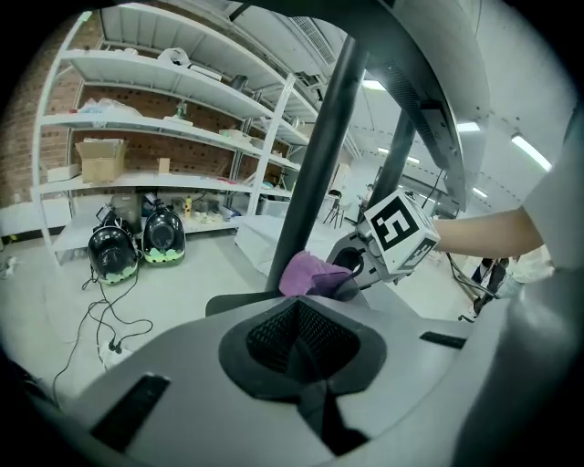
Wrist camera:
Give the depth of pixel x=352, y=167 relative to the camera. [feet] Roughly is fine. The camera is 17 feet from pixel x=352, y=167.
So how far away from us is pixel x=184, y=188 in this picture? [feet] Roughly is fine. I'd say 5 feet.
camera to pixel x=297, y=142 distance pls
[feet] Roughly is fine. Estimated at 7 feet.
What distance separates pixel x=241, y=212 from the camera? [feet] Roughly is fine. It's 6 feet away.
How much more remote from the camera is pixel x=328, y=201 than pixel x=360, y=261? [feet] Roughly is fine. Looks like 11 feet.
